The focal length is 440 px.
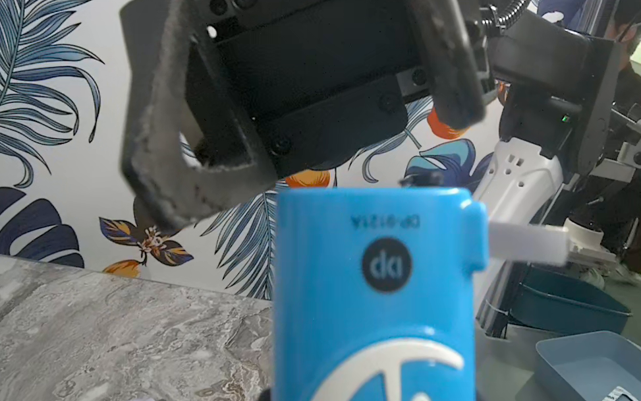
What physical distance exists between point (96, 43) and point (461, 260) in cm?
67.3

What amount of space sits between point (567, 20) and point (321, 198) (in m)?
0.695

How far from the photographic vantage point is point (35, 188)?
684 millimetres

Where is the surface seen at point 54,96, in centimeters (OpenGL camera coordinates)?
(-35.5, 13.5, -64.4)

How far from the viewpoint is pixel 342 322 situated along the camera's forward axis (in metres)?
0.064

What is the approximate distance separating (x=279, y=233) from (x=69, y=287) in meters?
0.608

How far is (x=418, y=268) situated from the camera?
64mm

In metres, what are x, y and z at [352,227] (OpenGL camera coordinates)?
(0.005, -0.003, -0.065)

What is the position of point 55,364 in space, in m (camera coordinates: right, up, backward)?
(-0.252, -0.146, -0.481)

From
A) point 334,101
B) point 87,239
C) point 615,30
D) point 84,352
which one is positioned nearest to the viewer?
point 334,101

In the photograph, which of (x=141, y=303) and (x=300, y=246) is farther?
(x=141, y=303)

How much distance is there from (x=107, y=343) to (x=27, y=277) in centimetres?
15.4

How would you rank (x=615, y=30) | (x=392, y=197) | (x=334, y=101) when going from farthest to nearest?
(x=615, y=30), (x=334, y=101), (x=392, y=197)

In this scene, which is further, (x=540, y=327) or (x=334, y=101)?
(x=540, y=327)

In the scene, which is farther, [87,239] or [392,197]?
[87,239]

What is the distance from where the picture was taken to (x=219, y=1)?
146mm

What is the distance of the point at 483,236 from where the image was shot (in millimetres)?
68

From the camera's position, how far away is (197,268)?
72.7cm

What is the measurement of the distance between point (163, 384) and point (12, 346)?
148 mm

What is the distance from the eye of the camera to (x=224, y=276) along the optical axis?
2.403ft

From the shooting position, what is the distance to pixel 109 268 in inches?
28.52

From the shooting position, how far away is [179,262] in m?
0.724

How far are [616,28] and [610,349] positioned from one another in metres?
0.468
